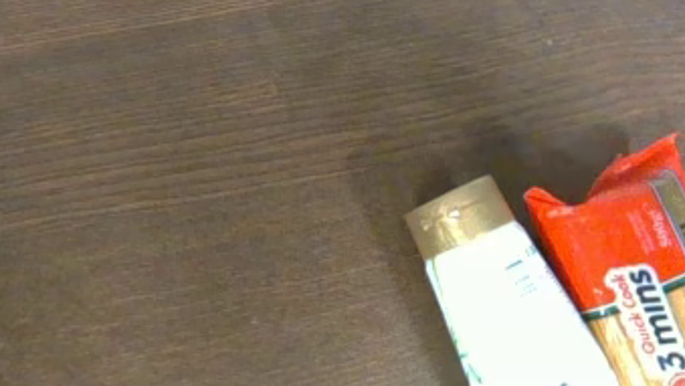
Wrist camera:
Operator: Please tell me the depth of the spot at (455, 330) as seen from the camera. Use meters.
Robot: 0.313m
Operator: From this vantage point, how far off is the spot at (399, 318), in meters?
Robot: 0.348m
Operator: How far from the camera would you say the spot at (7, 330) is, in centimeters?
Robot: 32.4cm
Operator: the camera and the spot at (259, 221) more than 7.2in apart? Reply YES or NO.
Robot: YES
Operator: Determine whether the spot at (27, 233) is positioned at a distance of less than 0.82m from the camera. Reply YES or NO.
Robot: YES
